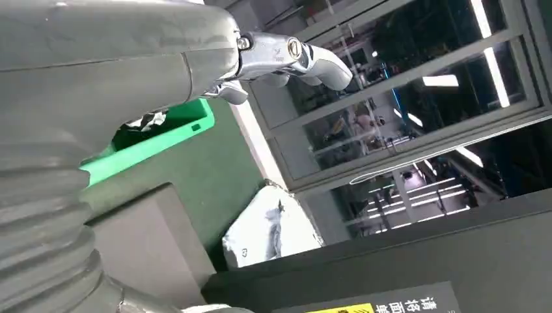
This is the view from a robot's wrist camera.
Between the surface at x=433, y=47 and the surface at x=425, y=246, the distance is 103.0 inches.
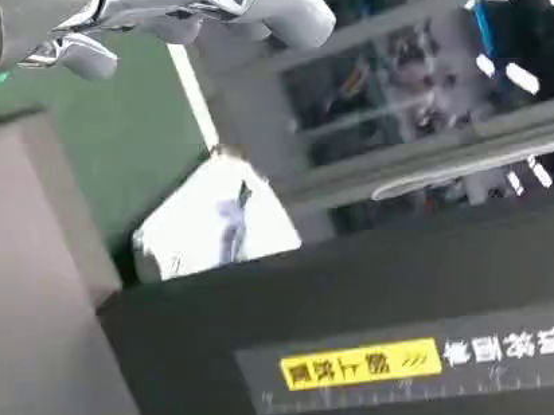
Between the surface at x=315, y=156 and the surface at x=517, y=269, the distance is 102.9 inches.
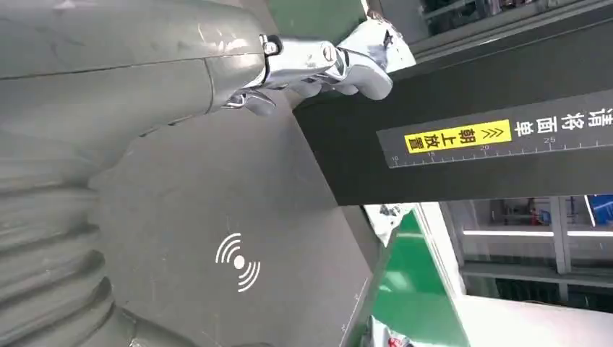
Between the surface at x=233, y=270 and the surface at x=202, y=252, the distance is 1.5 inches.
